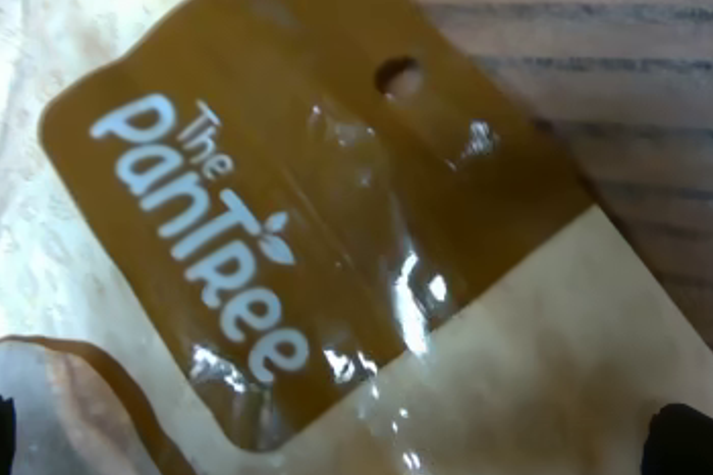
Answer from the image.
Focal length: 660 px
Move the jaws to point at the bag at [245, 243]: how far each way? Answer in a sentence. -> Relative to where the gripper currently aims, the bag lies 1.5 cm to the left and 1.5 cm up.
